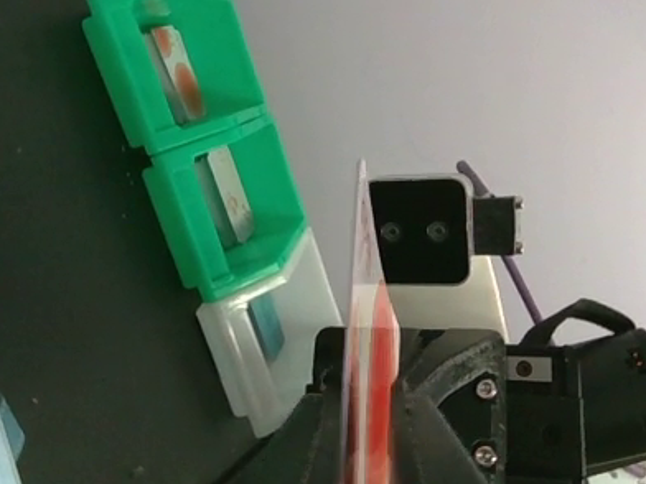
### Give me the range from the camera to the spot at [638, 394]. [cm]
25.5 centimetres

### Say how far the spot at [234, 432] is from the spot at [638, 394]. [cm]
37.1 centimetres

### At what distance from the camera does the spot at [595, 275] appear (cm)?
72.3 centimetres

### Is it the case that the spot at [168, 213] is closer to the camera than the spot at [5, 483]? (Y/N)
N

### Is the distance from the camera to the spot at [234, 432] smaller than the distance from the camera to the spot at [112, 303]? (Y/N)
N

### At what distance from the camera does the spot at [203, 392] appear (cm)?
51.8 centimetres

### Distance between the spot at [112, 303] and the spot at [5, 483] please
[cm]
16.1 centimetres

